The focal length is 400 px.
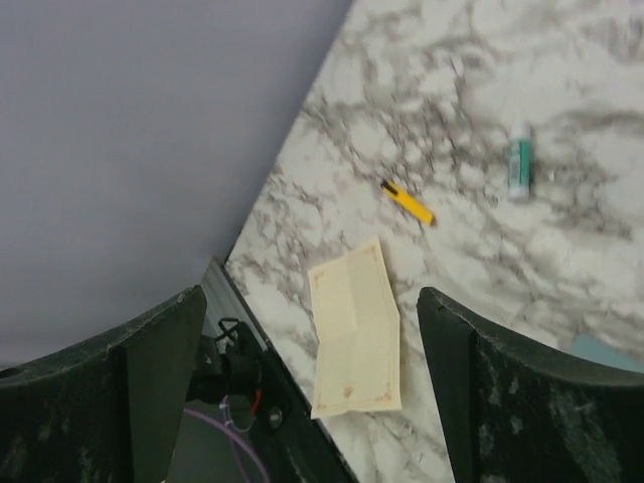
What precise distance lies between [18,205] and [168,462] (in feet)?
2.187

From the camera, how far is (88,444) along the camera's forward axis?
7.7cm

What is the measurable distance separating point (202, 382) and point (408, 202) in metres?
0.369

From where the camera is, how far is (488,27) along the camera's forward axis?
0.464m

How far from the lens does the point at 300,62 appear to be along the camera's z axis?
28.39 inches

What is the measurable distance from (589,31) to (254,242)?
1.879ft

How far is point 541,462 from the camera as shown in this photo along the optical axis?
0.067 metres

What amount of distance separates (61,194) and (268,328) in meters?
0.399

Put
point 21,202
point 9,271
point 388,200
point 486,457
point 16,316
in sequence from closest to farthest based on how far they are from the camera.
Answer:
1. point 486,457
2. point 388,200
3. point 21,202
4. point 9,271
5. point 16,316

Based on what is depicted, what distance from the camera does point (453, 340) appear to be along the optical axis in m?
0.108

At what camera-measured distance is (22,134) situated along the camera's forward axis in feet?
1.858

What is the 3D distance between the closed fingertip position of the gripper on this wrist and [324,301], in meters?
0.429

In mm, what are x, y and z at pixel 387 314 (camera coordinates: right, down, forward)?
(77, 86, 485)

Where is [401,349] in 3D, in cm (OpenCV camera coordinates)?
(9.0, 12.4, 46.3)

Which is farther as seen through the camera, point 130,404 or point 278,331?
point 278,331

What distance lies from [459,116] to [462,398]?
0.433m

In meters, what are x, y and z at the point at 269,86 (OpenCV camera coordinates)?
(-0.102, -0.288, 0.714)

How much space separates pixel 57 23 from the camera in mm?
527

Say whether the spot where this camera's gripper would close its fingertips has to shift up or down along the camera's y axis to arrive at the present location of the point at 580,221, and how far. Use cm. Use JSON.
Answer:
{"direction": "up", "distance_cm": 4.0}

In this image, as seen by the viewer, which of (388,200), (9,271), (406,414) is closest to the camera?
(406,414)

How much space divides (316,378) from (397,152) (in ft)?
1.063

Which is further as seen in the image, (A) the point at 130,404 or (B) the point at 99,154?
(B) the point at 99,154

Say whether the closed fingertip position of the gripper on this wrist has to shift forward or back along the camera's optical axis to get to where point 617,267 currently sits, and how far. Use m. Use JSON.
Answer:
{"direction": "forward", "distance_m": 0.177}

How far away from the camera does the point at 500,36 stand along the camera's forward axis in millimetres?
450

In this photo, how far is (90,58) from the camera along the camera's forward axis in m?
0.563

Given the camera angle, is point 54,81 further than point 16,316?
No

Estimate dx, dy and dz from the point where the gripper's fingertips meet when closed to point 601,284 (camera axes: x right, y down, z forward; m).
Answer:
(0.240, 0.014, 0.182)
